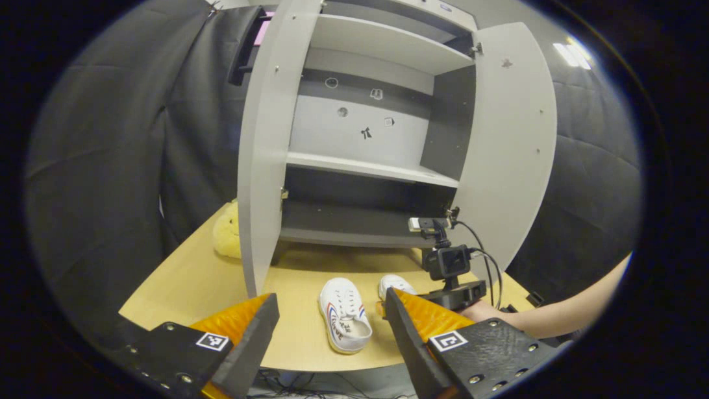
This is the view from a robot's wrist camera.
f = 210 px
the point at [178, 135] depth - 0.519 meters
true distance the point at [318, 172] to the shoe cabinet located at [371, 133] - 0.237 meters
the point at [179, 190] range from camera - 0.608 meters
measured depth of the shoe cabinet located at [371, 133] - 0.669 meters
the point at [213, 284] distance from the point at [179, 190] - 0.506 meters
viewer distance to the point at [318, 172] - 0.699 meters
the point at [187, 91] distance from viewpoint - 0.463 meters
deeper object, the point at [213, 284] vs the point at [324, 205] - the point at [324, 205]
